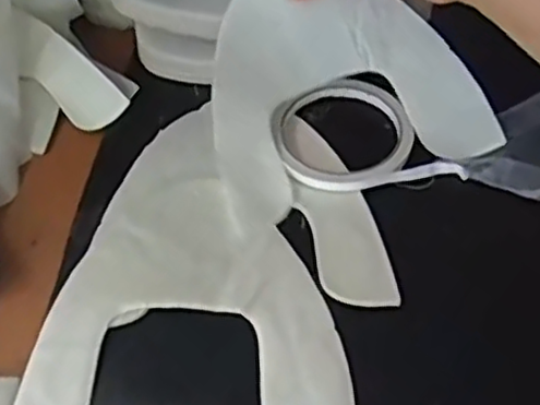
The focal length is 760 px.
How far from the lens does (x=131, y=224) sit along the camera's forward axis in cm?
46.9

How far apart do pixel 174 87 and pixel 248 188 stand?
0.113m

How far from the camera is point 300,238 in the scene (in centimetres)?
46.6

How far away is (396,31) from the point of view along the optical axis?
49.2 cm

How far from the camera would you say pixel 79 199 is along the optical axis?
0.504 metres

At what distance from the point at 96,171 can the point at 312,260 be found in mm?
161

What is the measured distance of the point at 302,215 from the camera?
0.472 m

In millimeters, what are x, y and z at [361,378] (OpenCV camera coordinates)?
(49, 95, 410)

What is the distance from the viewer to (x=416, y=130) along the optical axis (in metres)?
0.502

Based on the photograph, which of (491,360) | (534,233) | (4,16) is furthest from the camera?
(4,16)

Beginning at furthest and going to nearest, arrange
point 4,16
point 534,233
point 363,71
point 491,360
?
point 4,16 > point 363,71 > point 534,233 > point 491,360

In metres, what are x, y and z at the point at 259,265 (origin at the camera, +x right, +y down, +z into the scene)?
(-0.006, 0.038, 0.456)

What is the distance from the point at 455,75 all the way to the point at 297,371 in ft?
0.708

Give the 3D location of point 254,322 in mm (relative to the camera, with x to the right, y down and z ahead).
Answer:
(-9, 69, 436)

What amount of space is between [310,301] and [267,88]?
14.8 centimetres

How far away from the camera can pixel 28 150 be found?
21.53 inches

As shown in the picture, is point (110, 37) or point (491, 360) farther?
point (110, 37)

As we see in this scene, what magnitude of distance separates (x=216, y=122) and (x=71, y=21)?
173mm

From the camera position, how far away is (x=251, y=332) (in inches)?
17.04

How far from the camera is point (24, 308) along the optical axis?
1.538ft

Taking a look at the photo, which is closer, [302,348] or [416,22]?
[302,348]

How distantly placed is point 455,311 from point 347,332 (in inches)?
2.48

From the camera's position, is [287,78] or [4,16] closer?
[287,78]
